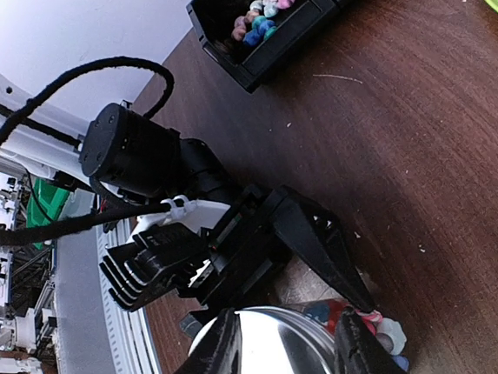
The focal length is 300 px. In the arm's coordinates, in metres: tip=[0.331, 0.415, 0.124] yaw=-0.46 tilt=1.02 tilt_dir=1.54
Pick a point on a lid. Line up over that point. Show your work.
Lid: pixel (282, 341)
Going straight down, the gripper lands at: (305, 319)
Gap right in the image ≈ -0.007 m
Gap up in the image ≈ -0.009 m
Image right, in the arm's axes = (cos(yaw), sin(yaw)) = (cos(-0.46), sin(-0.46)) = (0.896, -0.444)
Image up, in the arm's axes = (-sin(yaw), cos(yaw)) = (0.444, 0.896)
Move = gap right × image right + gap up × image up = -0.007 × (0.896, -0.444) + (-0.009) × (0.444, 0.896) = (-0.010, -0.005) m
Goal = tip + move = (0.331, 0.415) + (-0.010, -0.005) = (0.321, 0.410) m
Length of the move = √((-0.010)² + (-0.005)²) = 0.011 m
Lined up to begin with (within 0.02 m)? 0.011 < 0.02, so yes
